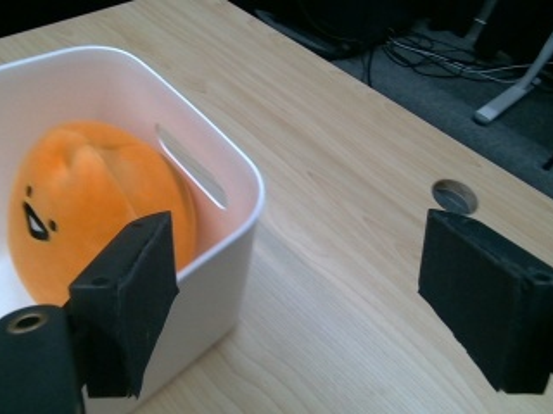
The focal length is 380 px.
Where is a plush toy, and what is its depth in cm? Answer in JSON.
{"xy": [82, 207], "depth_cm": 18.7}
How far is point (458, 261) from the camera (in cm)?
8.2
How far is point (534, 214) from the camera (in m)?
0.391
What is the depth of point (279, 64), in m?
0.514
